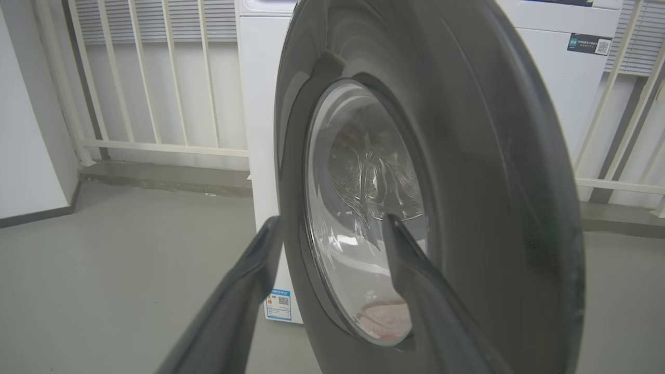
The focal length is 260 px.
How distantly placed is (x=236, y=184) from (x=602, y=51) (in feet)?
4.38

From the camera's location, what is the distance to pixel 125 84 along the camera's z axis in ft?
4.08

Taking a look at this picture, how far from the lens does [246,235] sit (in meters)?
1.05

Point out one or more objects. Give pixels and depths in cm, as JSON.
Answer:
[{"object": "white railing", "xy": [144, 78], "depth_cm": 121.6}]

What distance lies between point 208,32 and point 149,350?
1147 millimetres

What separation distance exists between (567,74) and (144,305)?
110.7 centimetres

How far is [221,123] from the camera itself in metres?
1.27

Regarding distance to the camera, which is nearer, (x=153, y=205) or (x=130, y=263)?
(x=130, y=263)

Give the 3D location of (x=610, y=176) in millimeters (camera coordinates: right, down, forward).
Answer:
(1446, -19, 1244)

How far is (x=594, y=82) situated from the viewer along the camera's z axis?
381mm

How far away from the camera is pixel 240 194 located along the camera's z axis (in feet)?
4.38

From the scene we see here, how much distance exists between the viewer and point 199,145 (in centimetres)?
134.6

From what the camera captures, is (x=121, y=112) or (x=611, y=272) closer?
(x=611, y=272)

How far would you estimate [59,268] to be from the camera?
82.9 centimetres

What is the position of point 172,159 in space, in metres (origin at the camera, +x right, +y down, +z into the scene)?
(-0.912, -0.122, 1.449)

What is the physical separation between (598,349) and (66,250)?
1.74 metres

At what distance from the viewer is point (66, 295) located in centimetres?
72.6

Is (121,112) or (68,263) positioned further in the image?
(121,112)
